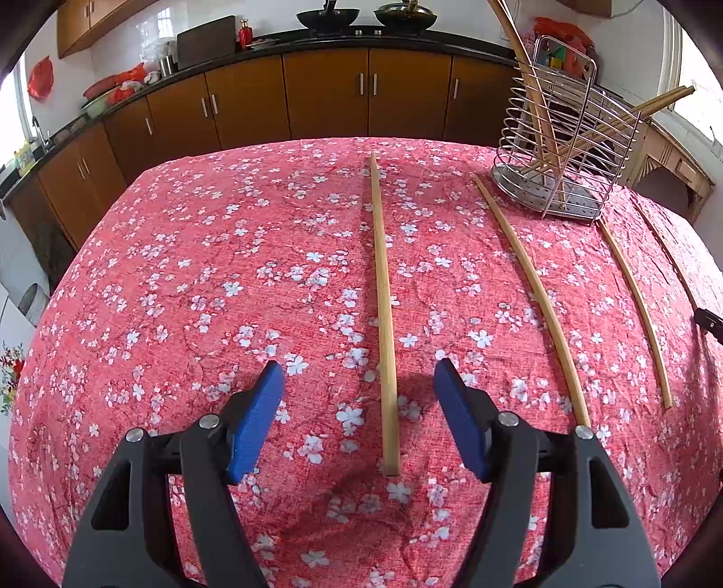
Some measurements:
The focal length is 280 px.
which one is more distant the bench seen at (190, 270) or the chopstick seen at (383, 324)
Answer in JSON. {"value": "bench"}
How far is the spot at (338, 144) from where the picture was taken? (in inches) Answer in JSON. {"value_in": 11.0}
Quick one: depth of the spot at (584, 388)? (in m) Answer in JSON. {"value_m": 0.112}
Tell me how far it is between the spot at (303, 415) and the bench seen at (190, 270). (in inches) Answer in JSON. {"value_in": 4.9}
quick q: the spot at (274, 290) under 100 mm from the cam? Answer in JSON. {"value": false}
